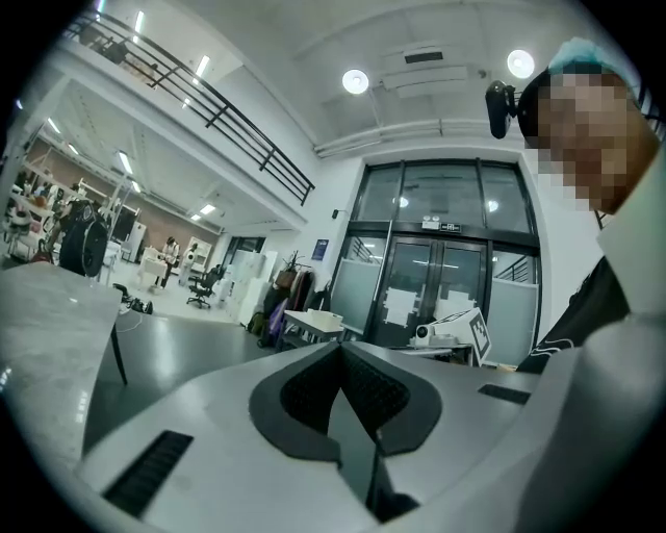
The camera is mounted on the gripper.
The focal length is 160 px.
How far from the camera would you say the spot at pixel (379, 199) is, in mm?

about 3166 millimetres

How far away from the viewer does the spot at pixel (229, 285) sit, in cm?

about 425.2 centimetres

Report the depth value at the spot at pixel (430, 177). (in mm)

about 2708 millimetres

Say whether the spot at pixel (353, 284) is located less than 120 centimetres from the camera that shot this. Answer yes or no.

no

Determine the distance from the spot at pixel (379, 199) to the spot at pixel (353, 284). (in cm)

about 189.8 centimetres

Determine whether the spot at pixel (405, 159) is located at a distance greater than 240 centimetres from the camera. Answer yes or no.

yes

